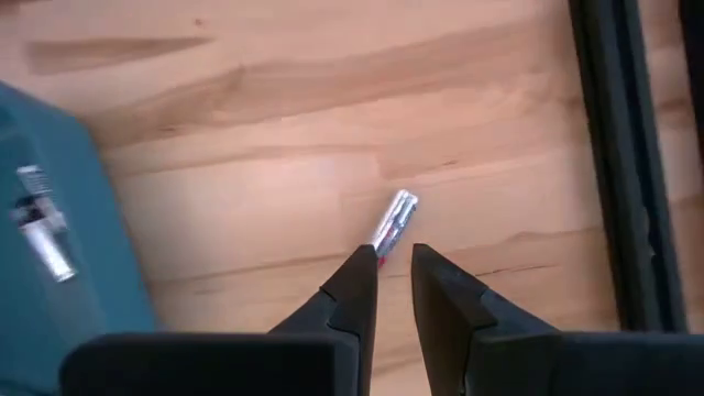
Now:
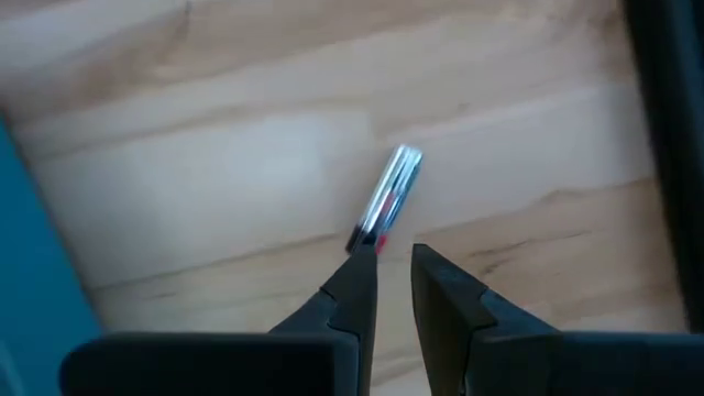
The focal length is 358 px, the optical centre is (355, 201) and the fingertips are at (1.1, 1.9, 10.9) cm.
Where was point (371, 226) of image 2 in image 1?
[375, 249]
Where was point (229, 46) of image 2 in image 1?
[271, 100]
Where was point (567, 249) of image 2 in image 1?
[528, 278]
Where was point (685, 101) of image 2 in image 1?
[624, 171]
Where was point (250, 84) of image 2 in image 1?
[285, 130]
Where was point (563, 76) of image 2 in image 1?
[536, 142]
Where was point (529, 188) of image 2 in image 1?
[501, 229]
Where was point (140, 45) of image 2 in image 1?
[203, 94]
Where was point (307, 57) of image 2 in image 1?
[332, 113]
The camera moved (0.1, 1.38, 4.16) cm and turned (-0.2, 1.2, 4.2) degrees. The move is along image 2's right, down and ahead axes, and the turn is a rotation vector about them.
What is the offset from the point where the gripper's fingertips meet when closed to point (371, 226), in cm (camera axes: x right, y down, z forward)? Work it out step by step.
In image 1: (375, 249)
Lens distortion: small
Without the rotation = (375, 249) rotated by (0.2, -1.2, -4.2) degrees = (371, 246)
Shift in y = 246 - 226 = 20 px
Pixels from centre = 246 - 201 = 45 px
Depth = (focal length * move down - pixels from centre * move ahead) / shift = (358 * 1.38 - 45 * 4.16) / 20 = (494.04 - 187.2) / 20 = 306.84 / 20 = 15.3 cm
Right of the camera = (x - centre x) * depth / focal length = (371 - 355) * 15.3 / 358 = 0.7 cm
Down from the camera = (y - centre y) * depth / focal length = (226 - 201) * 15.3 / 358 = 1.1 cm
Offset = (right, down, depth) - fingertips = (0.7, 1.1, 15.3) - (1.1, 1.9, 10.9) = (-0.4, -0.8, 4.4) cm
Between the fingers? no
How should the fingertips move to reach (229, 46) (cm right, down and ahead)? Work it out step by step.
In image 1: (271, 100)
Lens distortion: small
Without the rotation = (271, 100) rotated by (0.2, -1.2, -4.2) degrees = (256, 105)
Shift in y = 105 - 46 = 59 px
Pixels from centre = 105 - 201 = -96 px
Depth = (focal length * move down - pixels from centre * move ahead) / shift = (358 * 1.38 - (-96) * 4.16) / 59 = (494.04 - (-399.36)) / 59 = 893.4 / 59 = 15.1 cm
Right of the camera = (x - centre x) * depth / focal length = (229 - 355) * 15.1 / 358 = -5.3 cm
Down from the camera = (y - centre y) * depth / focal length = (46 - 201) * 15.1 / 358 = -6.5 cm
Offset = (right, down, depth) - fingertips = (-5.3, -6.5, 15.1) - (1.1, 1.9, 10.9) = (-6.4, -8.4, 4.2) cm
Between the fingers? no
